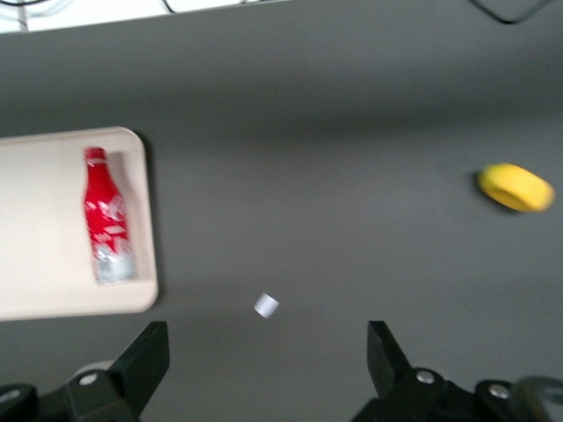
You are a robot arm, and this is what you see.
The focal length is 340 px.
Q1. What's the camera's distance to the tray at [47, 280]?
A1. 51.1 centimetres or so.

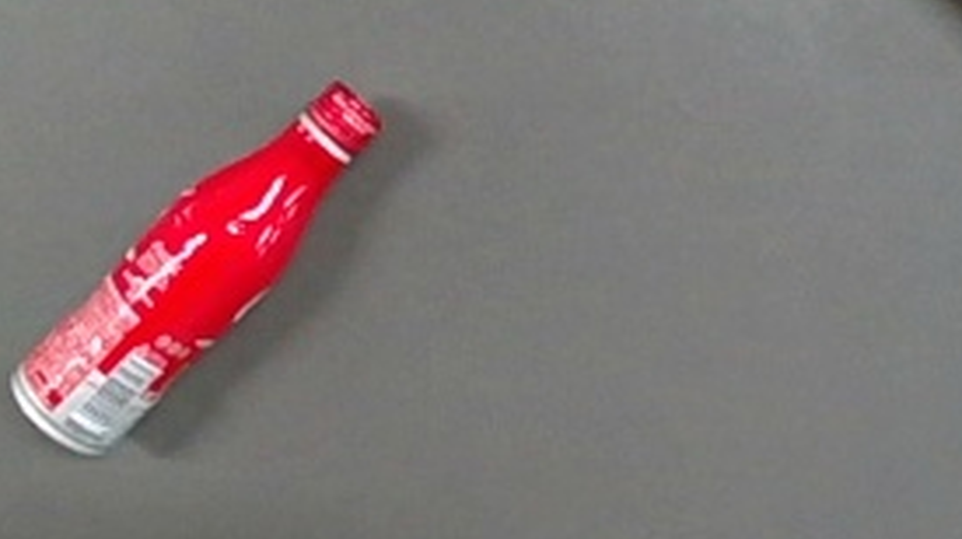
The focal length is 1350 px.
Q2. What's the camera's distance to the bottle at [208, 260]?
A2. 53.7 centimetres or so.

